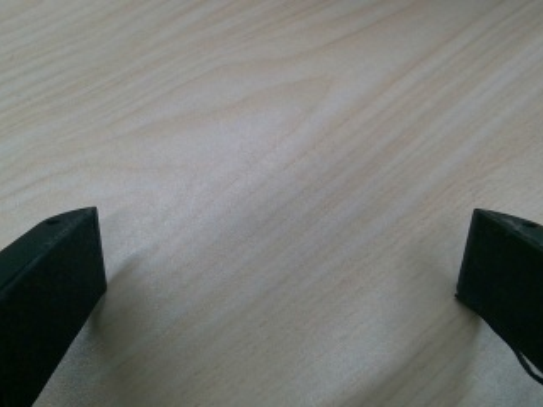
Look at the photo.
The spot at (528, 389) from the spot at (319, 380), distance (centimetres)? Number only. 4.9
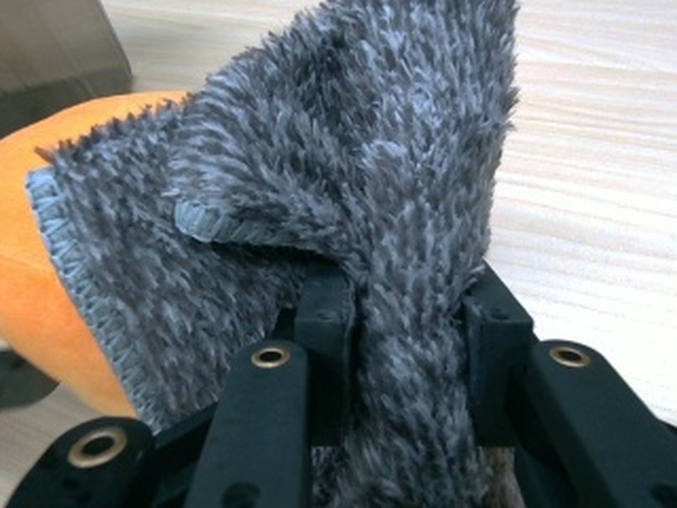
The spot at (24, 269) from the spot at (77, 333), distance (centimetres)? Number only. 1.8
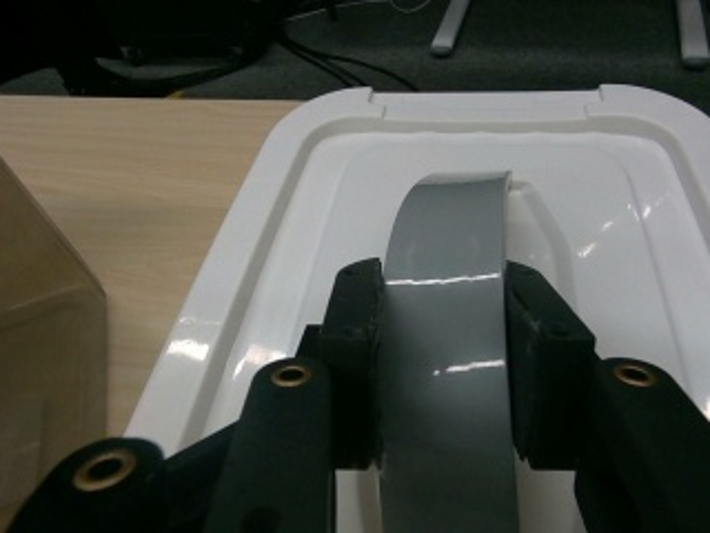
The spot at (96, 94) from the spot at (178, 21), distance (centimetres)? Number only. 34.8
